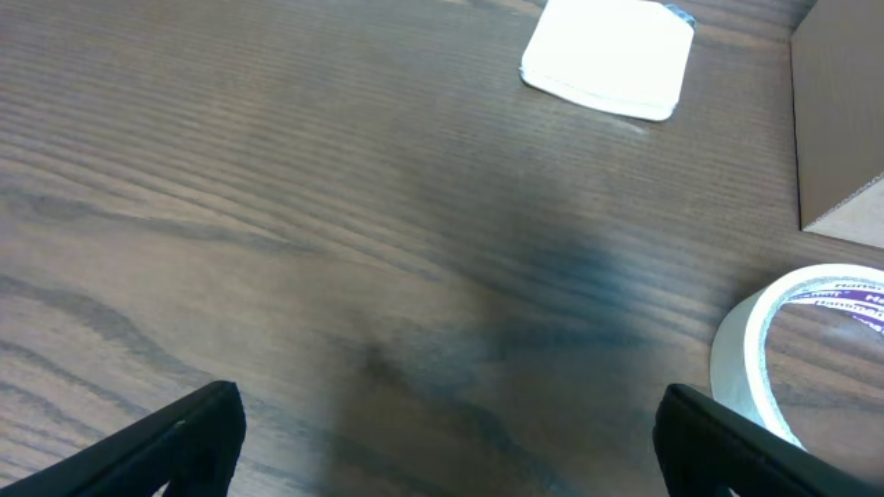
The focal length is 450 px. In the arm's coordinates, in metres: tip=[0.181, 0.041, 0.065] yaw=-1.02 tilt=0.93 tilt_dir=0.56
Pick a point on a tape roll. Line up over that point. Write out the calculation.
Tape roll: at (843, 287)
Spot straight below the gripper: (444, 438)
Offset right in the image ~ 0.152 m
Offset up in the image ~ 0.052 m
Image right, in the arm's axes = (cos(yaw), sin(yaw)) = (cos(-1.02), sin(-1.02)) = (0.523, -0.852)
Image up, in the arm's axes = (-sin(yaw), cos(yaw)) = (0.852, 0.523)
Move = offset right * image right + offset up * image up = 0.152 * (0.523, -0.852) + 0.052 * (0.852, 0.523) = (0.124, -0.102) m
New position = tip + move = (0.181, 0.041) + (0.124, -0.102) = (0.305, -0.061) m
Distance to move = sqrt(0.124**2 + (-0.102)**2) = 0.161 m
Lined up before the move (within 0.02 m)? 0.161 >= 0.02, so no
